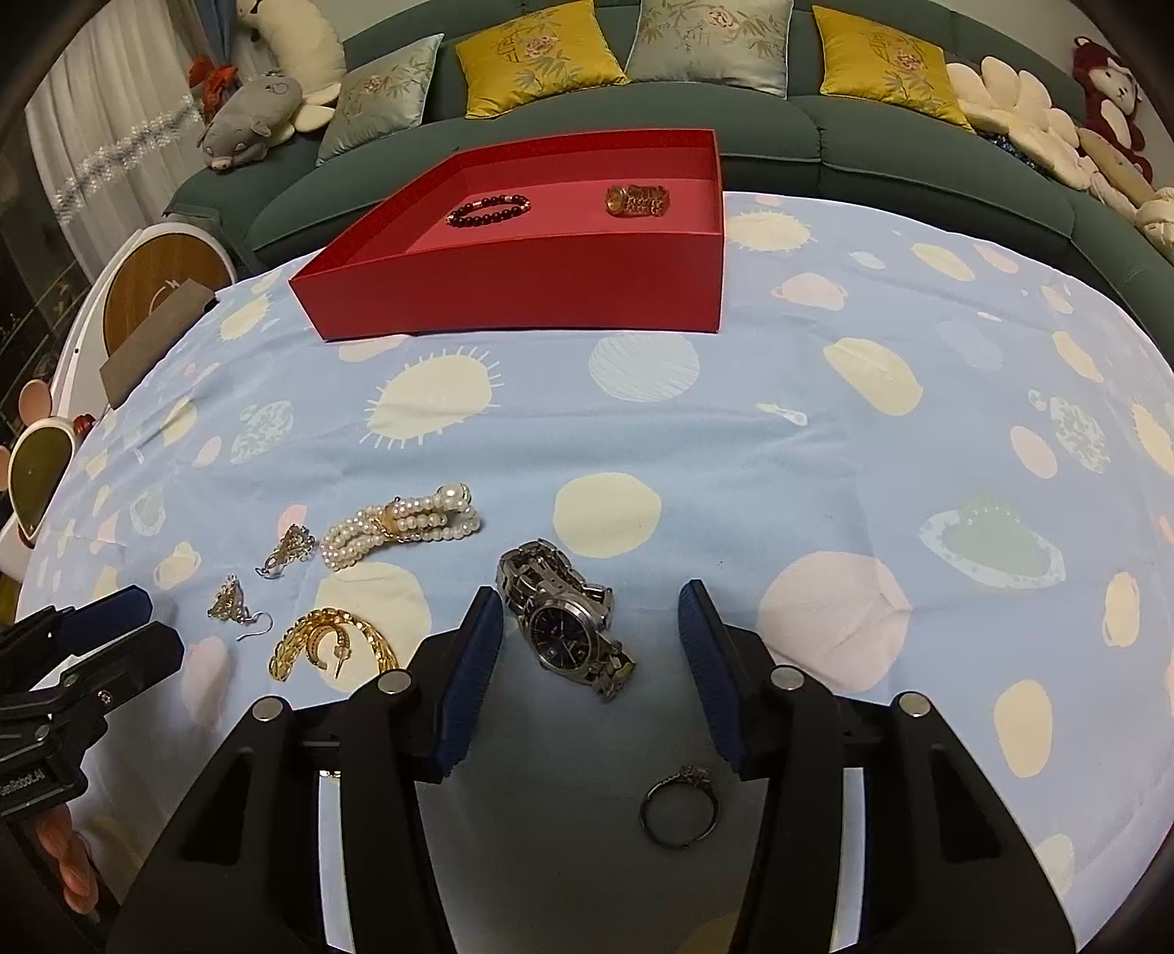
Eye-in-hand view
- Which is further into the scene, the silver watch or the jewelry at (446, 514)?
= jewelry
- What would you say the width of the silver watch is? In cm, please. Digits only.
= 2.7
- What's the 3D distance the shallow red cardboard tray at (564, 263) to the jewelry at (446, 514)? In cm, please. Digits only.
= 11.4
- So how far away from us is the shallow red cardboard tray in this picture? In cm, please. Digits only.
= 17.7
